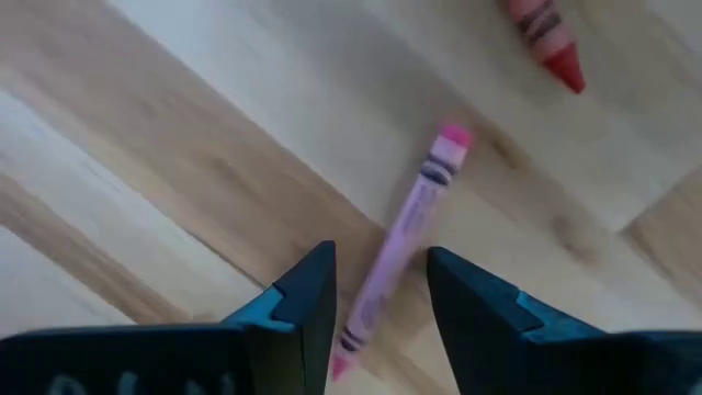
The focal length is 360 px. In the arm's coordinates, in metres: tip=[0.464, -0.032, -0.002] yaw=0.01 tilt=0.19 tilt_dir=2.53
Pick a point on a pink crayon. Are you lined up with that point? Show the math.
Pink crayon: pixel (408, 219)
Spot straight below the gripper: (393, 257)
Offset right in the image ≈ 0.004 m
Offset up in the image ≈ 0.012 m
Image right, in the arm's axes = (cos(yaw), sin(yaw)) = (cos(0.01), sin(0.01)) = (1.000, 0.010)
Image up, in the arm's axes = (-sin(yaw), cos(yaw)) = (-0.010, 1.000)
Move = offset right · image right + offset up · image up = 0.004 · (1.000, 0.010) + 0.012 · (-0.010, 1.000) = (0.004, 0.012) m
Target = tip + move = (0.464, -0.032) + (0.004, 0.012) = (0.468, -0.020) m
Distance to move = √(0.004² + 0.012²) = 0.013 m
Lined up (within 0.02 m)? 0.013 < 0.02, so yes
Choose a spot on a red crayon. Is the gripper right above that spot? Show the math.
Red crayon: pixel (545, 40)
Spot straight below the gripper: (393, 257)
Offset right in the image ≈ 0.037 m
Offset up in the image ≈ 0.062 m
Image right, in the arm's axes = (cos(yaw), sin(yaw)) = (cos(0.01), sin(0.01)) = (1.000, 0.010)
Image up, in the arm's axes = (-sin(yaw), cos(yaw)) = (-0.010, 1.000)
Move = offset right · image right + offset up · image up = 0.037 · (1.000, 0.010) + 0.062 · (-0.010, 1.000) = (0.036, 0.062) m
Target = tip + move = (0.464, -0.032) + (0.036, 0.062) = (0.500, 0.030) m
Distance to move = √(0.036² + 0.062²) = 0.072 m
Lined up (within 0.02 m)? 0.072 ≥ 0.02, so no
